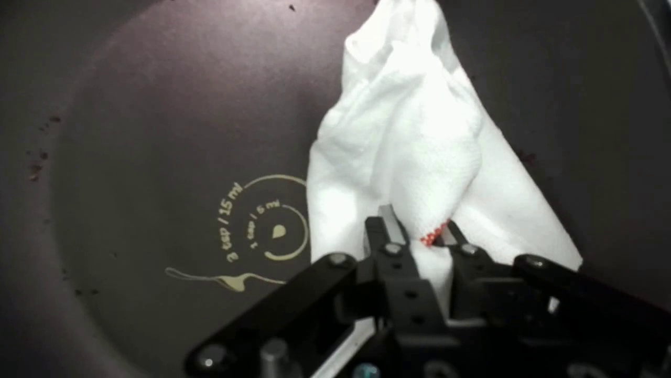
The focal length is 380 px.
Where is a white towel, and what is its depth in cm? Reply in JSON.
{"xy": [411, 151], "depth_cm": 14.1}
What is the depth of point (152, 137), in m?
0.187
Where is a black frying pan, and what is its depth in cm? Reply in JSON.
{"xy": [169, 95], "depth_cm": 18.2}
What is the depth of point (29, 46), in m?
0.172
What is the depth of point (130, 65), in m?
0.179
